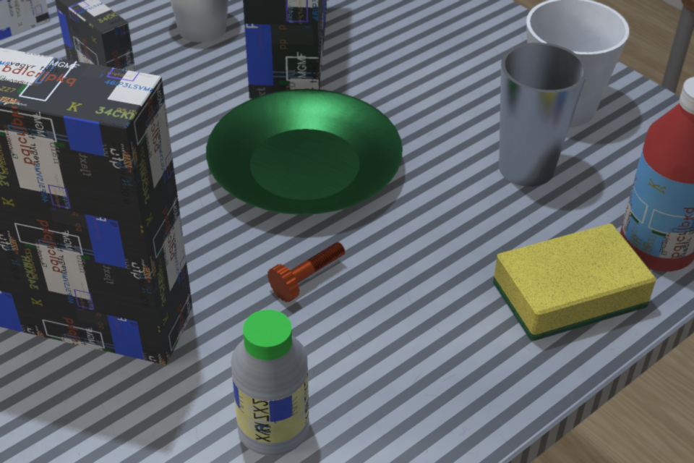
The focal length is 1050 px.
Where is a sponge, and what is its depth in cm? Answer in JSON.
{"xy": [572, 281], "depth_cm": 77.0}
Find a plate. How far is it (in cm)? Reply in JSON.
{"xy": [303, 151], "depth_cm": 91.7}
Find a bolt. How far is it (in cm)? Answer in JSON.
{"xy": [291, 278], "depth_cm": 77.8}
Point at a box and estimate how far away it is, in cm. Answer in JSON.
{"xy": [95, 34], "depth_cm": 92.1}
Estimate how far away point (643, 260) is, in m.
0.822
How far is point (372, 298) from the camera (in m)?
0.799
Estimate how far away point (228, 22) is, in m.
1.070
